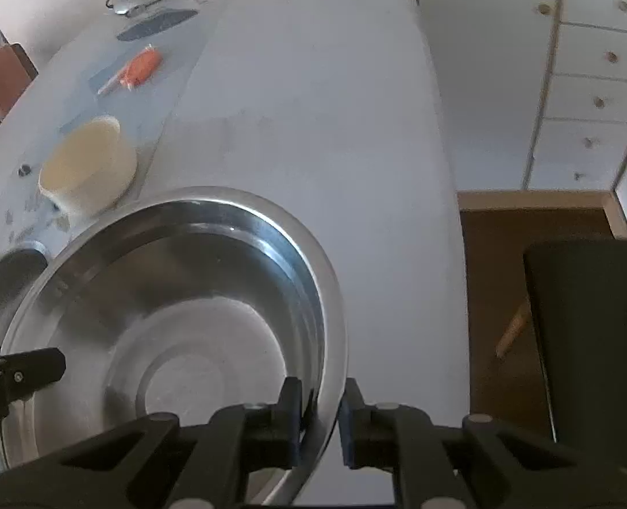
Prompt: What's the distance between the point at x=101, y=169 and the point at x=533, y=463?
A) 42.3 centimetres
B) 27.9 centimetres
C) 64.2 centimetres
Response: A

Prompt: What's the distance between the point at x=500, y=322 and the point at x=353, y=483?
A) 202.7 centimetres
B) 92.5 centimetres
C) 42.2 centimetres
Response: B

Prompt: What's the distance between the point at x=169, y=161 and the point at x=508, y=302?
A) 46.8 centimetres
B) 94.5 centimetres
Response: B

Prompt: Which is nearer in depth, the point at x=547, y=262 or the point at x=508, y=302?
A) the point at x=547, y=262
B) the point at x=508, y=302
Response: A

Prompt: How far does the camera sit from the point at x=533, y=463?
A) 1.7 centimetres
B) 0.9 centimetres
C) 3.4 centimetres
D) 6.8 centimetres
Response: D

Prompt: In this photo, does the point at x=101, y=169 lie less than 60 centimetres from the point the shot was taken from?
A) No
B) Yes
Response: B

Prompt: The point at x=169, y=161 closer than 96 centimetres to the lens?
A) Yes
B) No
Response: A

